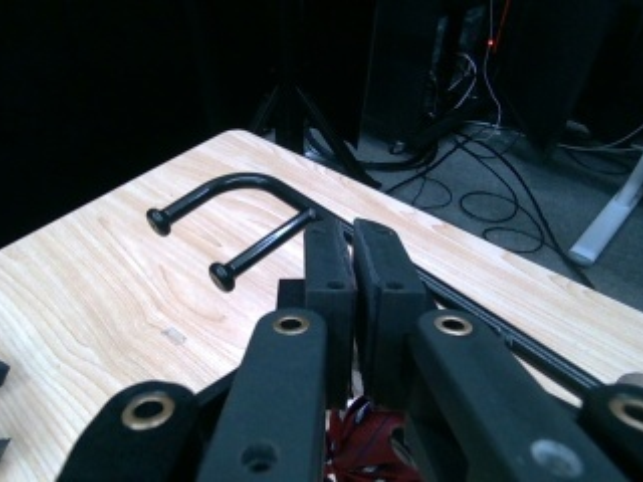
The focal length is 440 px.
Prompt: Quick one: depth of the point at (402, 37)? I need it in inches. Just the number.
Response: 55.9

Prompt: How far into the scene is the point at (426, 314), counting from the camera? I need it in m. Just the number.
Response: 0.074

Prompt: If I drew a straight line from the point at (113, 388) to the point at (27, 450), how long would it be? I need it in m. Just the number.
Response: 0.066

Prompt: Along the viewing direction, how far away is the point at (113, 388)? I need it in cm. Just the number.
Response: 33.2

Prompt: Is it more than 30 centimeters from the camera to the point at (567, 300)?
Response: Yes

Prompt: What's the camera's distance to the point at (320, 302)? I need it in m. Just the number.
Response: 0.079

